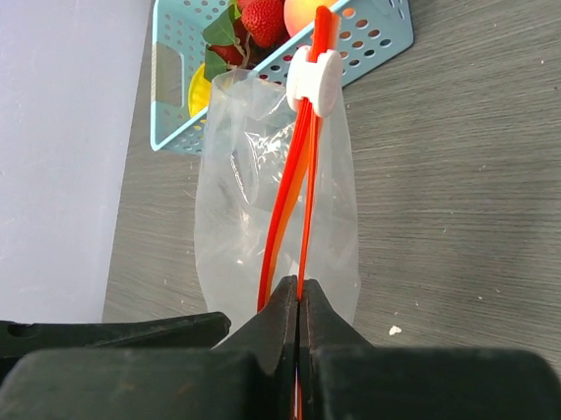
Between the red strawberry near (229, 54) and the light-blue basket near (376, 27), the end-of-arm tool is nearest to the light-blue basket.
